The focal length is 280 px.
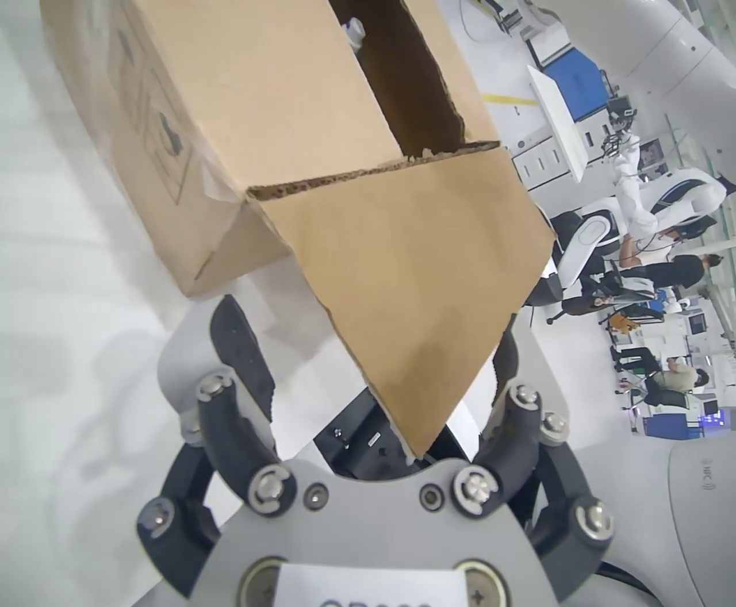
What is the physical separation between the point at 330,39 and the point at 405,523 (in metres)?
0.201

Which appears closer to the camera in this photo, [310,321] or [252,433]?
[252,433]

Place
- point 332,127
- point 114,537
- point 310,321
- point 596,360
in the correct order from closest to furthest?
point 332,127, point 114,537, point 310,321, point 596,360

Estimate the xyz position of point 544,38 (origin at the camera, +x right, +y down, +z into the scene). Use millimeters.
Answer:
(2669, -4163, 3905)

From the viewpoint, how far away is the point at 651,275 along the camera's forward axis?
6.989 ft

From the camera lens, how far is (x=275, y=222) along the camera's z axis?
98 mm

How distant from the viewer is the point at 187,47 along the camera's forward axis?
0.294 ft

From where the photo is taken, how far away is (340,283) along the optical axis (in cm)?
10.8

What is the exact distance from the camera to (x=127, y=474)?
0.170 metres

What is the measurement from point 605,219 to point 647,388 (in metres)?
3.894

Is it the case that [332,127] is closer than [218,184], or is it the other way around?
[218,184]

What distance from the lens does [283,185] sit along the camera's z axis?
0.348 feet

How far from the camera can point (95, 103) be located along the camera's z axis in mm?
133

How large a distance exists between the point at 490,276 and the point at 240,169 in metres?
0.149

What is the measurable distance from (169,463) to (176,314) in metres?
0.107

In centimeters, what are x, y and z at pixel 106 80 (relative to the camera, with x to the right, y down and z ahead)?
(-12.5, -10.4, 11.4)

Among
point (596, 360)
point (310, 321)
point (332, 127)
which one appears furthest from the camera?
point (596, 360)

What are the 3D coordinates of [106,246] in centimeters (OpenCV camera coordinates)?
(-19.1, -4.0, 18.5)

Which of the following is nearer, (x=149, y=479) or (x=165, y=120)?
(x=165, y=120)

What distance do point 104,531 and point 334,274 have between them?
225mm

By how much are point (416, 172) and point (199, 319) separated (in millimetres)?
138

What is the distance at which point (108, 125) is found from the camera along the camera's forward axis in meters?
0.138

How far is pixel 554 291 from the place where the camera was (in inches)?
69.35
